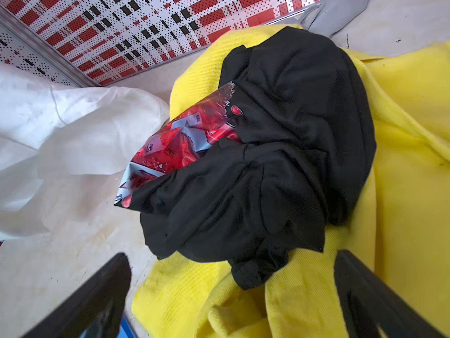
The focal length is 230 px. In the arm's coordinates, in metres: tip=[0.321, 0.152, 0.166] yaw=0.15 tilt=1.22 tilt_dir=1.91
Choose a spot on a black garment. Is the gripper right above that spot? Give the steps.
Black garment: at (249, 204)
Going straight down, the gripper lands at: (291, 296)
Offset right in the picture ≈ -0.012 m
Offset up in the picture ≈ 0.051 m
Picture right, in the arm's axes = (cos(yaw), sin(yaw)) = (cos(0.15), sin(0.15)) = (0.989, 0.149)
Picture up, in the arm's axes = (-sin(yaw), cos(yaw)) = (-0.149, 0.989)
Move = offset right × picture right + offset up × picture up = -0.012 × (0.989, 0.149) + 0.051 × (-0.149, 0.989) = (-0.019, 0.049) m
Goal = tip + move = (0.321, 0.152) + (-0.019, 0.049) = (0.302, 0.201) m
Length of the move = √((-0.019)² + 0.049²) = 0.053 m
Lined up (within 0.02 m)? 0.053 ≥ 0.02, so no
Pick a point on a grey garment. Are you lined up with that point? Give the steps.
Grey garment: at (328, 16)
Going straight down, the gripper lands at: (291, 296)
Offset right in the picture ≈ 0.114 m
Offset up in the picture ≈ 0.349 m
Picture right, in the arm's axes = (cos(yaw), sin(yaw)) = (cos(0.15), sin(0.15)) = (0.989, 0.149)
Picture up, in the arm's axes = (-sin(yaw), cos(yaw)) = (-0.149, 0.989)
Move = offset right × picture right + offset up × picture up = 0.114 × (0.989, 0.149) + 0.349 × (-0.149, 0.989) = (0.061, 0.362) m
Goal = tip + move = (0.321, 0.152) + (0.061, 0.362) = (0.382, 0.514) m
Length of the move = √(0.061² + 0.362²) = 0.367 m
Lined up (within 0.02 m)? 0.367 ≥ 0.02, so no
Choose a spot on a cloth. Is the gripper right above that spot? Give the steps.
Cloth: at (5, 109)
Going straight down, the gripper lands at: (291, 296)
Offset right in the picture ≈ -0.296 m
Offset up in the picture ≈ 0.188 m
Picture right, in the arm's axes = (cos(yaw), sin(yaw)) = (cos(0.15), sin(0.15)) = (0.989, 0.149)
Picture up, in the arm's axes = (-sin(yaw), cos(yaw)) = (-0.149, 0.989)
Move = offset right × picture right + offset up × picture up = -0.296 × (0.989, 0.149) + 0.188 × (-0.149, 0.989) = (-0.321, 0.142) m
Goal = tip + move = (0.321, 0.152) + (-0.321, 0.142) = (0.000, 0.294) m
Length of the move = √((-0.321)² + 0.142²) = 0.351 m
Lined up (within 0.02 m)? 0.351 ≥ 0.02, so no
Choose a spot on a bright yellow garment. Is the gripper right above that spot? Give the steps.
Bright yellow garment: at (422, 229)
Going straight down, the gripper lands at: (291, 296)
Offset right in the picture ≈ 0.091 m
Offset up in the picture ≈ 0.028 m
Picture right, in the arm's axes = (cos(yaw), sin(yaw)) = (cos(0.15), sin(0.15)) = (0.989, 0.149)
Picture up, in the arm's axes = (-sin(yaw), cos(yaw)) = (-0.149, 0.989)
Move = offset right × picture right + offset up × picture up = 0.091 × (0.989, 0.149) + 0.028 × (-0.149, 0.989) = (0.086, 0.041) m
Goal = tip + move = (0.321, 0.152) + (0.086, 0.041) = (0.407, 0.193) m
Length of the move = √(0.086² + 0.041²) = 0.095 m
Lined up (within 0.02 m)? 0.095 ≥ 0.02, so no
